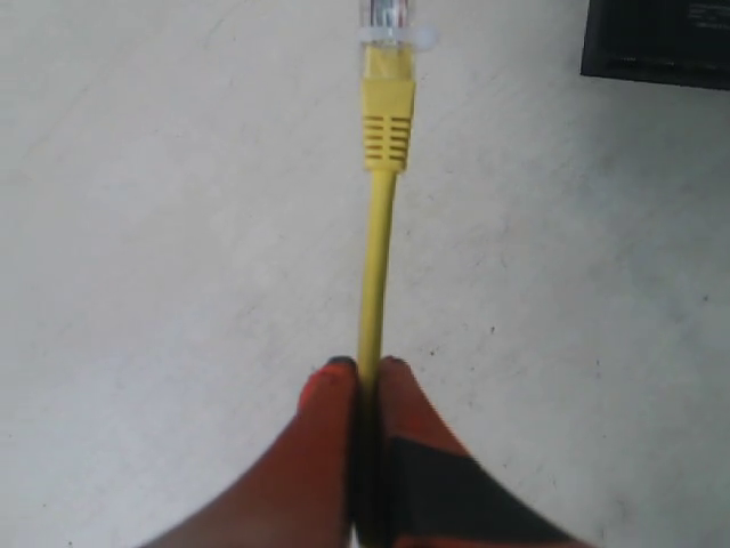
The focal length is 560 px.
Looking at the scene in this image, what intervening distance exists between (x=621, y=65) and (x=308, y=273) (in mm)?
141

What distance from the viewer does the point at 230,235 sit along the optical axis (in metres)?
0.23

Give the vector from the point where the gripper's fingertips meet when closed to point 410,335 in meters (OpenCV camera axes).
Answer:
(0.017, 0.002, 0.100)

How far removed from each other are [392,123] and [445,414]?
142 millimetres

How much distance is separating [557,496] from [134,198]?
204 millimetres

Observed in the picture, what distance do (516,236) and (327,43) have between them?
110mm

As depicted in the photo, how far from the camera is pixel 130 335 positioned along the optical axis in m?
0.23

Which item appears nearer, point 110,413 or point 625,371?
point 625,371

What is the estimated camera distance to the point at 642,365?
0.21 m

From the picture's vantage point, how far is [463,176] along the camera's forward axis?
221 mm

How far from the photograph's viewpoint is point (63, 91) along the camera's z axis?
0.25 m

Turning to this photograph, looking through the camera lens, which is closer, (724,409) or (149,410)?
(724,409)

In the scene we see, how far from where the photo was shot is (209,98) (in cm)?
23.7

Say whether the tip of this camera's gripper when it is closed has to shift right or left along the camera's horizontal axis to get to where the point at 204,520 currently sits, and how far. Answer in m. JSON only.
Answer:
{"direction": "left", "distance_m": 0.019}

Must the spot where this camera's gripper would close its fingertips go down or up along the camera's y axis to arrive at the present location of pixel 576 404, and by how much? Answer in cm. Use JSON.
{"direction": "down", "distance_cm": 2.6}

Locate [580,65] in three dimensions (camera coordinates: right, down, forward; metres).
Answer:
(0.084, -0.070, 0.218)

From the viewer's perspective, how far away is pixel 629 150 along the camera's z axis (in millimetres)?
214

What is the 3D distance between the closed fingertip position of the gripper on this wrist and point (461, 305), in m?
0.10

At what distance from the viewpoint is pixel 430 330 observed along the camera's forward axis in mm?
218

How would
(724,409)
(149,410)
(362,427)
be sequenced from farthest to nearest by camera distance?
(149,410), (724,409), (362,427)

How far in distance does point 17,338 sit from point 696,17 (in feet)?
0.95

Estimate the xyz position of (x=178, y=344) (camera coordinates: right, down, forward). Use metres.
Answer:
(-0.076, 0.039, 0.231)

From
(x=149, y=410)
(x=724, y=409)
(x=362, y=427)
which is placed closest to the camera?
(x=362, y=427)

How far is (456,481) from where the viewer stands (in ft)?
0.24

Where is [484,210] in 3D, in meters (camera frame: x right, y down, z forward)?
(0.047, -0.015, 0.219)

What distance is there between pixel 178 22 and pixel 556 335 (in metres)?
0.20

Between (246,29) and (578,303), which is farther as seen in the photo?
(246,29)
